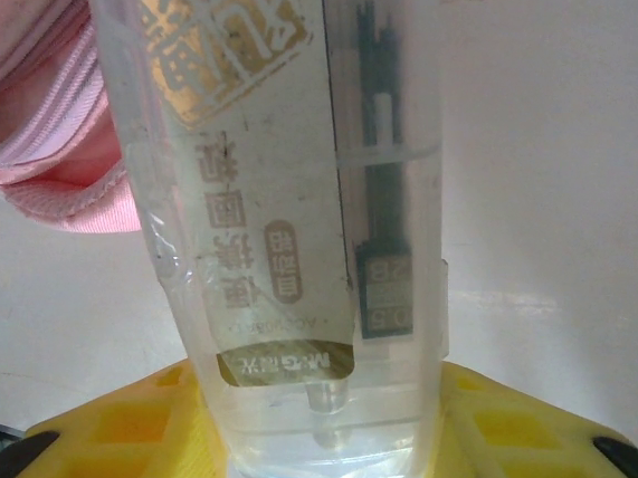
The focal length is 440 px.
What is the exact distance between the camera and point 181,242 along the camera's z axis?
0.061m

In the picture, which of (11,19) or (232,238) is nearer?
(232,238)

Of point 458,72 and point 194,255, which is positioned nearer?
point 194,255

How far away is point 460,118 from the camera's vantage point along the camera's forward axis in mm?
161

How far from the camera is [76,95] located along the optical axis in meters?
0.135

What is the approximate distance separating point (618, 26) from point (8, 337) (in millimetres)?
390

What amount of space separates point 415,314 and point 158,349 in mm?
229

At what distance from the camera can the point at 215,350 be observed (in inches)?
2.68

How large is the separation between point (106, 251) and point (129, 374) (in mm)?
83

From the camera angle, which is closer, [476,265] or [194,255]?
[194,255]

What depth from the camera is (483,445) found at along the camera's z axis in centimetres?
6.2

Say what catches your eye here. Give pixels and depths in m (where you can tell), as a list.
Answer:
- backpack (30, 95): 0.154 m
- finger-sized clear school-supply case (287, 240)

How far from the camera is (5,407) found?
344 millimetres

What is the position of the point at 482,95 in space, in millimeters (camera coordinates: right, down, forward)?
(59, -52, 156)

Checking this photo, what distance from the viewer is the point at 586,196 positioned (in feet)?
0.507

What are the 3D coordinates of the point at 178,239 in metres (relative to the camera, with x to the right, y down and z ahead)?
(-0.020, 0.000, 0.061)

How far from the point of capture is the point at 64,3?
0.449ft

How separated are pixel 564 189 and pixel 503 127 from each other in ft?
0.102
